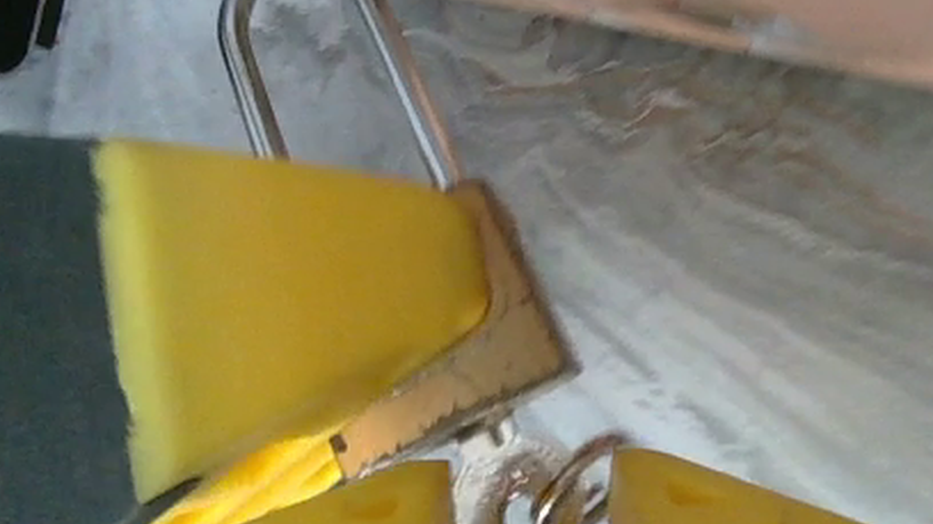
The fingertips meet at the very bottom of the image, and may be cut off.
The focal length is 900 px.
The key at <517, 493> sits 0.100 m from the camera.
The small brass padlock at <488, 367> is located 0.015 m from the end effector's fingertips.
